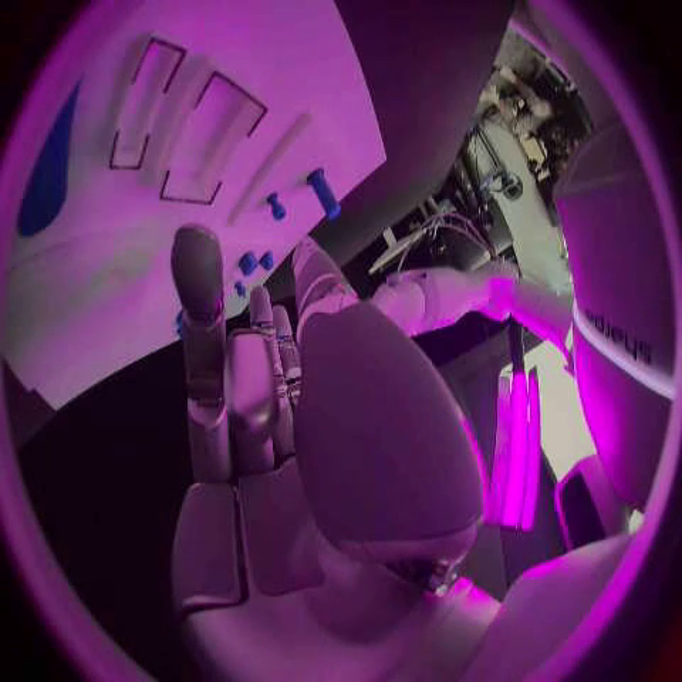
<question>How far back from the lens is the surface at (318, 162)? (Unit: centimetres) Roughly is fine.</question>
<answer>Roughly 16 centimetres</answer>
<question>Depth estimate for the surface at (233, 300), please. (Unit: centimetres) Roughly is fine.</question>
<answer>Roughly 33 centimetres</answer>
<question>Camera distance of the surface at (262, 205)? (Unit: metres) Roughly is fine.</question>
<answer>Roughly 0.16 metres</answer>
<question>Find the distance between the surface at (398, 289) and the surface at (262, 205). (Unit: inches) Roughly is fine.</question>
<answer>Roughly 10 inches</answer>
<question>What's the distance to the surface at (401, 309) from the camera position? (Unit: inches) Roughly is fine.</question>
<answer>Roughly 13 inches</answer>
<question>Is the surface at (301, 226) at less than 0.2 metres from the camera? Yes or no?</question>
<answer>No</answer>
